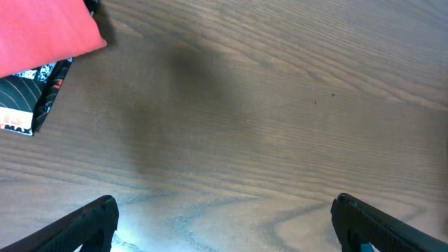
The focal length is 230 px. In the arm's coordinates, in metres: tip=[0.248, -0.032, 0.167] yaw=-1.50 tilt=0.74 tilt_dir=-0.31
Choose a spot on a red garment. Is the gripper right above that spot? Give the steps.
Red garment: pixel (49, 28)
Spot straight below the gripper: (174, 186)
Error right in the image ≈ -0.122 m
Error up in the image ≈ 0.135 m
Image right, in the arm's axes = (cos(yaw), sin(yaw)) = (cos(-1.50), sin(-1.50)) = (0.071, -0.997)
Image up, in the arm's axes = (-sin(yaw), cos(yaw)) = (0.997, 0.071)
Move = error right × image right + error up × image up = -0.122 × (0.071, -0.997) + 0.135 × (0.997, 0.071) = (0.126, 0.131) m
New position = tip + move = (0.248, -0.032) + (0.126, 0.131) = (0.374, 0.099) m
Distance to move = √(0.126² + 0.131²) = 0.182 m
Lined up (within 0.02 m)? 0.182 ≥ 0.02, so no
